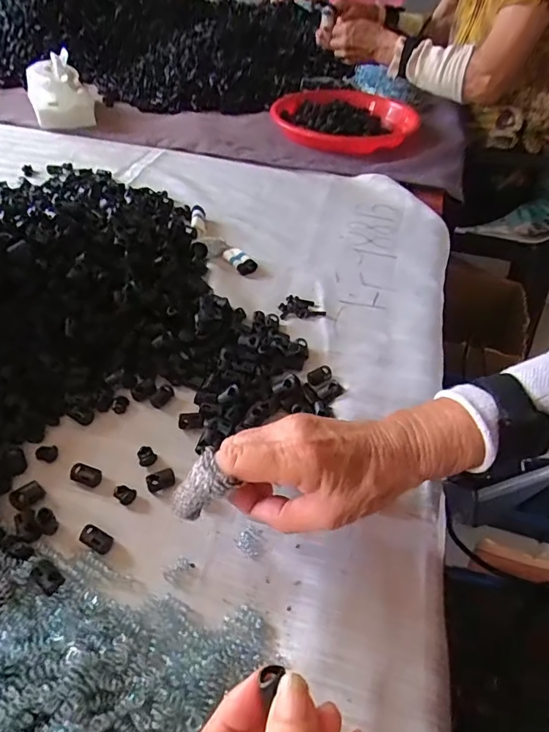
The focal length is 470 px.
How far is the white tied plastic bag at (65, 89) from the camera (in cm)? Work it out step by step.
Edge pixels: (50, 52), (80, 128)
Real size ~ 12.9 cm
Size in the image = sqrt((80 - 50)**2 + (128 - 52)**2) = 82 px
Distance = focal length * real size / size in the image = 470 * 12.9 / 82 = 73.9 cm
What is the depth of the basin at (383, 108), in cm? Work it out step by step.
Edge pixels: (269, 109), (416, 132)
Real size ~ 22.6 cm
Size in the image = sqrt((416 - 269)**2 + (132 - 109)**2) = 149 px
Distance = focal length * real size / size in the image = 470 * 22.6 / 149 = 71.3 cm
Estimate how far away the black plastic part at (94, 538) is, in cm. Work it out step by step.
Edge pixels: (82, 530), (110, 549)
Real size ~ 2.2 cm
Size in the image = sqrt((110 - 82)**2 + (549 - 530)**2) = 34 px
Distance = focal length * real size / size in the image = 470 * 2.2 / 34 = 30.4 cm
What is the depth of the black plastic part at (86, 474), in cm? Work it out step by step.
Edge pixels: (70, 470), (101, 481)
Real size ~ 2.3 cm
Size in the image = sqrt((101 - 70)**2 + (481 - 470)**2) = 33 px
Distance = focal length * real size / size in the image = 470 * 2.3 / 33 = 32.8 cm
